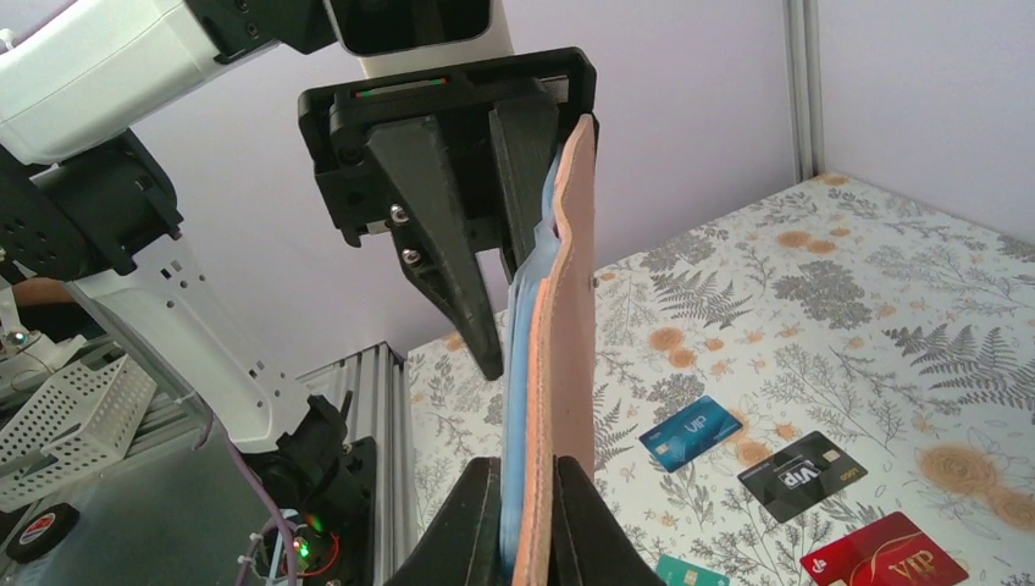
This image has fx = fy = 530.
Operator: Where the white basket @ [109, 402] is the reference, is the red card @ [881, 556] right or left of it in the photo?
Robot: right
Operator: Based on the image, is the black card @ [809, 469] more than 10 centimeters across? Yes or no?
Robot: no
Operator: Which horizontal direction does the white basket @ [109, 402] take toward the black card @ [809, 469] in this image, right or left?
Robot: right
Operator: Imagine the robot picked up the white basket @ [109, 402] and placed it at the blue card @ [702, 424]. Would it have moved the object closer to the camera or farther from the camera?
Robot: closer
Operator: Which is it in the photo: is the red card @ [881, 556] up or down from the blue card @ [702, 424]?
Robot: down
Operator: Up or down: where is the red card @ [881, 556] in the image relative to the white basket @ [109, 402]?
Robot: down
Operator: Getting the red card @ [881, 556] to the blue card @ [702, 424] means moving it which way on screen, right or left?
Robot: left
Operator: Is the measured width of the blue card @ [702, 424] below 2 centimeters? Yes or no?
Robot: no
